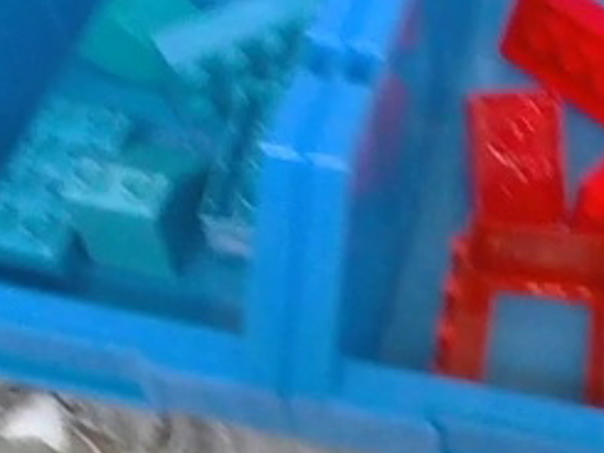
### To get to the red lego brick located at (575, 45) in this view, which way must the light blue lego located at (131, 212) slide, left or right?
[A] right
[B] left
A

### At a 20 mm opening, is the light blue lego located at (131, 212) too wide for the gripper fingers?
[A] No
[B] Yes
B

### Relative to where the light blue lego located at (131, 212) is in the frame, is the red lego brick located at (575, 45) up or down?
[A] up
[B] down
A

